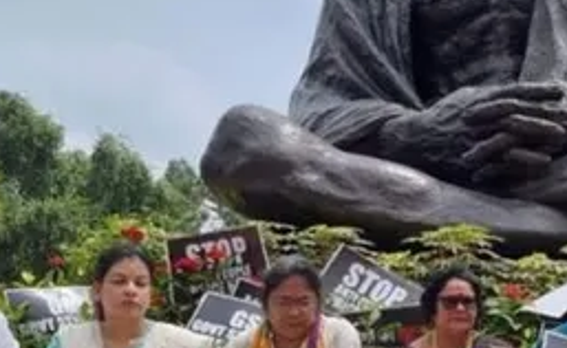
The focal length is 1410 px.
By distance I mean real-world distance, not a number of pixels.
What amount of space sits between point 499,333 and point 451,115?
1.58 meters

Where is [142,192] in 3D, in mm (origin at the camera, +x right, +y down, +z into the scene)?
(-3320, 431, 33964)

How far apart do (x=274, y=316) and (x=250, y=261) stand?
1792 millimetres

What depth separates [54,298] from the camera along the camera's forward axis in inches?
247

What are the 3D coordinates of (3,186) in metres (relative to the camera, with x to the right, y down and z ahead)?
(-6.41, 0.26, 33.26)

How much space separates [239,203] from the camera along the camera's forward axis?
724 cm

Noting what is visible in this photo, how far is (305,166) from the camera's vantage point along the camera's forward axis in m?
6.90

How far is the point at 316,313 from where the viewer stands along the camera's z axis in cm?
454

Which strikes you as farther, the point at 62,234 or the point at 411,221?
the point at 62,234

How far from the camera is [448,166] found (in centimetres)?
717

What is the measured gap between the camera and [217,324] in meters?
5.63

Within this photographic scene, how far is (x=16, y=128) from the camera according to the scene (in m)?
33.8

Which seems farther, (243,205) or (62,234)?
(62,234)

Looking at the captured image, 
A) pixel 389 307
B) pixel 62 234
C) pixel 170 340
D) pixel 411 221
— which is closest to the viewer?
pixel 170 340

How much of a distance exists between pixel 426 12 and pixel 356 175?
147 cm

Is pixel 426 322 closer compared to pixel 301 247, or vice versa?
pixel 426 322

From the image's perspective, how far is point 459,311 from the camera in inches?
184

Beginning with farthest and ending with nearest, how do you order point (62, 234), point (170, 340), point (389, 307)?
point (62, 234), point (389, 307), point (170, 340)

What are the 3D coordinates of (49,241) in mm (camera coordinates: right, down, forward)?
(-5079, 1451, 31607)

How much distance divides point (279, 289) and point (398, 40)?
3.69m

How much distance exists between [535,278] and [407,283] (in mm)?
706

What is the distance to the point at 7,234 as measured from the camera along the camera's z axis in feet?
104

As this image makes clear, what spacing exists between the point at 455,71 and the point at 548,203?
124cm
